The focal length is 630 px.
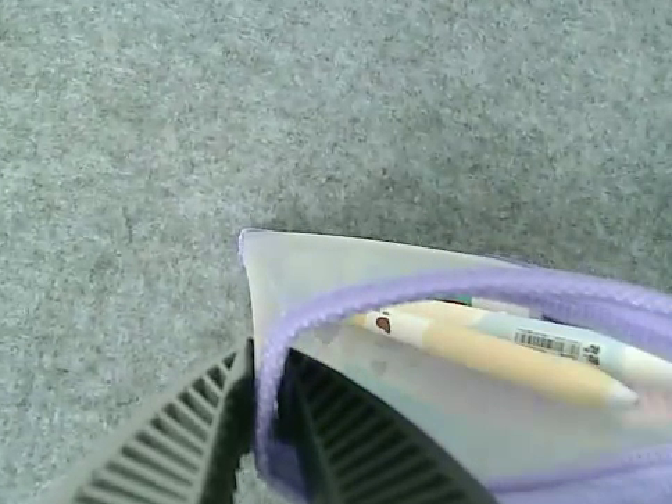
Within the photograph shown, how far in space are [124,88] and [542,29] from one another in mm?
234

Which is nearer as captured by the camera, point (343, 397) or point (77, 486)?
point (77, 486)

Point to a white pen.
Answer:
[601, 357]

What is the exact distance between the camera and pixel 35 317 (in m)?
0.283

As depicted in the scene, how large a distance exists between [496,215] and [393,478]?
10.44 inches

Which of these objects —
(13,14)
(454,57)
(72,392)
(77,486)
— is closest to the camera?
(77,486)

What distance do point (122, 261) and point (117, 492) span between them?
22.4 cm

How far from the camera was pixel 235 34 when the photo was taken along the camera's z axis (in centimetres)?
32.7

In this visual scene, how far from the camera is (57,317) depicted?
0.285 m

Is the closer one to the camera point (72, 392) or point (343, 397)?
point (343, 397)

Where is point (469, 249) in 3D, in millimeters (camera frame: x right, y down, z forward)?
(70, -1, 333)

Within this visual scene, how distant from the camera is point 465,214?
33.6cm

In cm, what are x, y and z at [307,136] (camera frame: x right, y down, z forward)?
(-1.5, -6.0, 32.6)

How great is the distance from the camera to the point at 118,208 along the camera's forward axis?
0.299 m

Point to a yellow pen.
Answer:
[493,360]

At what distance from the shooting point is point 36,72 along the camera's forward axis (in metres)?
0.302

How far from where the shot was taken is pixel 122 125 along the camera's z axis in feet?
1.004

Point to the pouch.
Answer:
[333,271]

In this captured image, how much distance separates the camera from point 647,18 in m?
0.382

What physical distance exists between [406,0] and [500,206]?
12.5 centimetres
